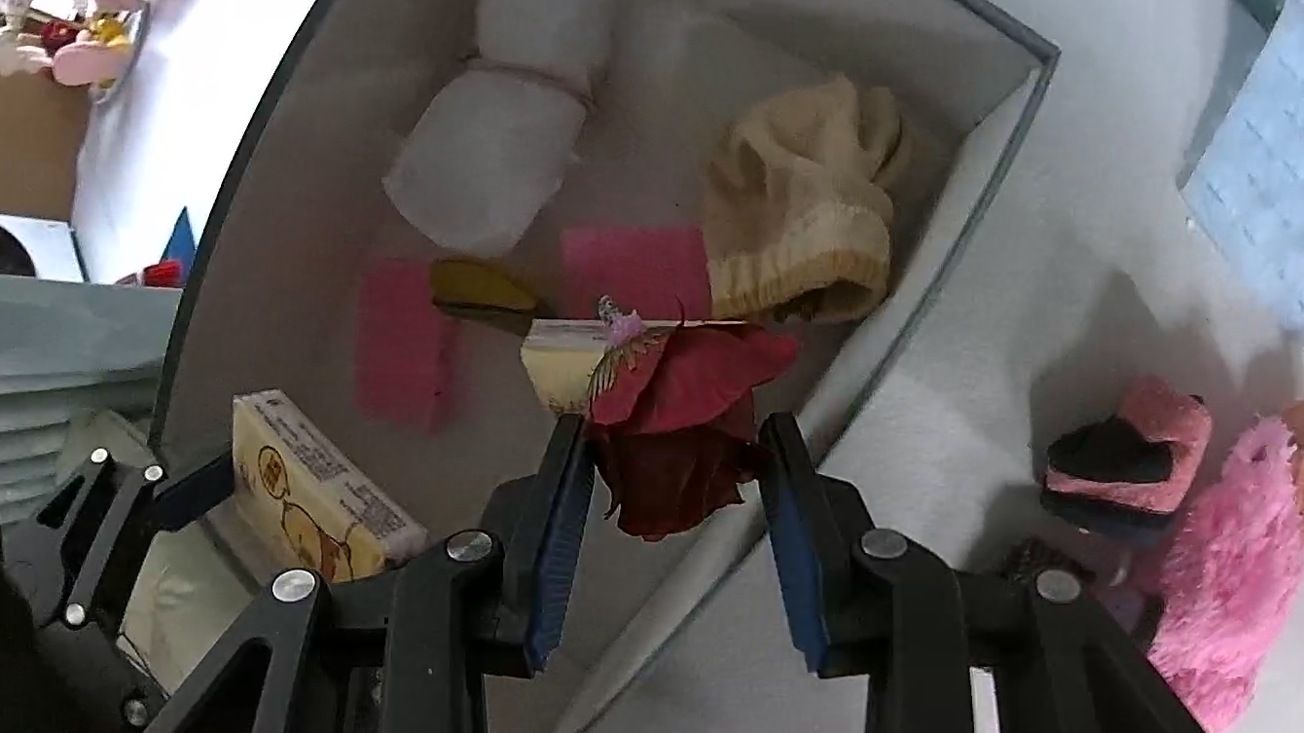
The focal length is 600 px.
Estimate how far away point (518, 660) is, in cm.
6.3
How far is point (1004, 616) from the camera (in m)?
0.06
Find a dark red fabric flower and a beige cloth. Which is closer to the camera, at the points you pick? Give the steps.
Dark red fabric flower: pixel (674, 410), depth ≈ 10.5 cm
Beige cloth: pixel (798, 208), depth ≈ 16.4 cm
Compare the depths: 10.5 < 16.4
Closer to the camera: dark red fabric flower
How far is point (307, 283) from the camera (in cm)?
22.2
